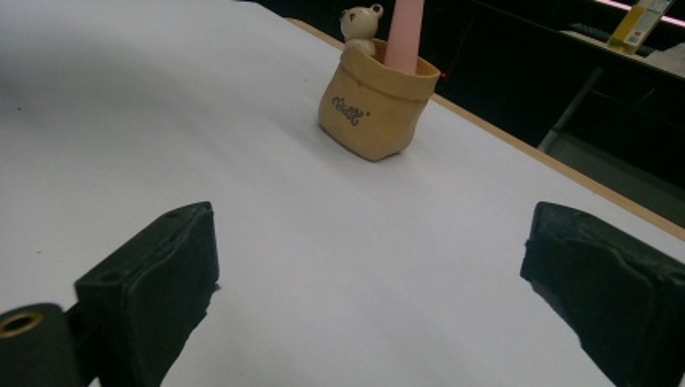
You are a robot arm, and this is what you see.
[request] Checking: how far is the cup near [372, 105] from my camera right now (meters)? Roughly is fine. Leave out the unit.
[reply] 0.26
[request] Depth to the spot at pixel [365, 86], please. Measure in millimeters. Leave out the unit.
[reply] 261
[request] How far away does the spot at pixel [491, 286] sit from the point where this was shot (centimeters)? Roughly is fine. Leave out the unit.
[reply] 21
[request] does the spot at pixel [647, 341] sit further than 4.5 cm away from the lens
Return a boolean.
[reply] true
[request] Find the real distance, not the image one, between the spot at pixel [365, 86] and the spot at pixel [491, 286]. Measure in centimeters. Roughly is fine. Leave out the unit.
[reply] 16
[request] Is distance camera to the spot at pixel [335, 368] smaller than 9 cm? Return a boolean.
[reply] false
